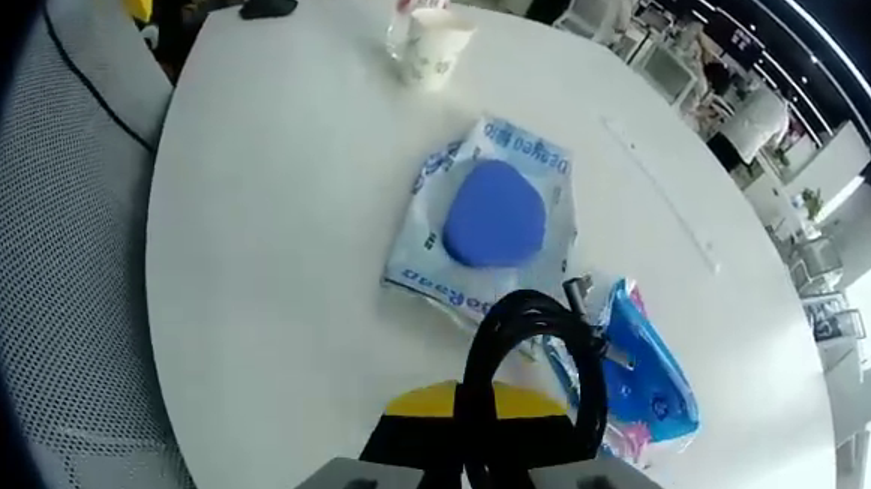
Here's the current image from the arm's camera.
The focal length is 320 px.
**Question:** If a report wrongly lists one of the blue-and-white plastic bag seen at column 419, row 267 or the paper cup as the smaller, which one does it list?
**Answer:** The blue-and-white plastic bag

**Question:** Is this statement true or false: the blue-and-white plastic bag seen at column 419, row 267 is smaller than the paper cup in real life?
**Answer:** False

